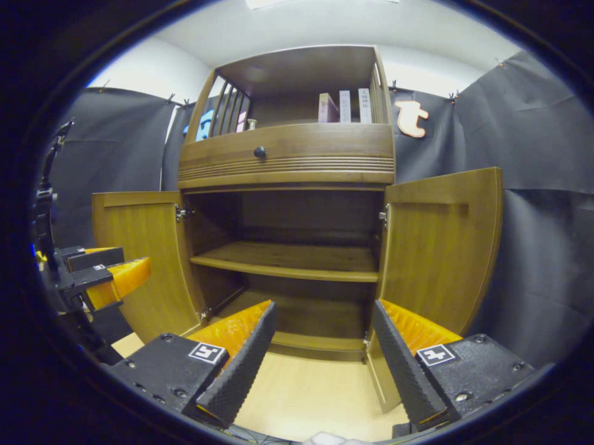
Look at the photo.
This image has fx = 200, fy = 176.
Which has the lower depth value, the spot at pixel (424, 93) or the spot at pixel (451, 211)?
The spot at pixel (451, 211)

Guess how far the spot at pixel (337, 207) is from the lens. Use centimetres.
~77.1cm

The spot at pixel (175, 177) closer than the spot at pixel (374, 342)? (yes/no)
No

